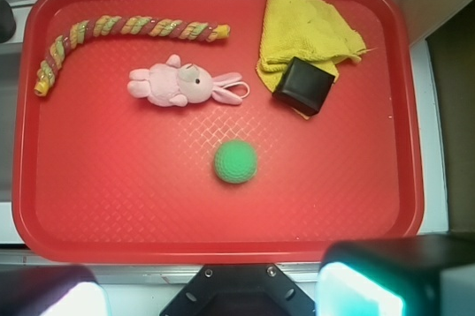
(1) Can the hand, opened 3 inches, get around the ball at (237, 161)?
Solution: Yes
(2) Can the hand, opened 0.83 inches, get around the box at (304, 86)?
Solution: No
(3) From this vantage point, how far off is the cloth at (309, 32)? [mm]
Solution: About 282 millimetres.
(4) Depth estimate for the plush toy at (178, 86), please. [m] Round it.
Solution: Somewhere near 0.27 metres.
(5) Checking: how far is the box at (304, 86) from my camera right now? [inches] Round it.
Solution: It's 11 inches away.
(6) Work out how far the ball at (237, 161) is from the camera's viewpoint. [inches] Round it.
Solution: It's about 10 inches away.
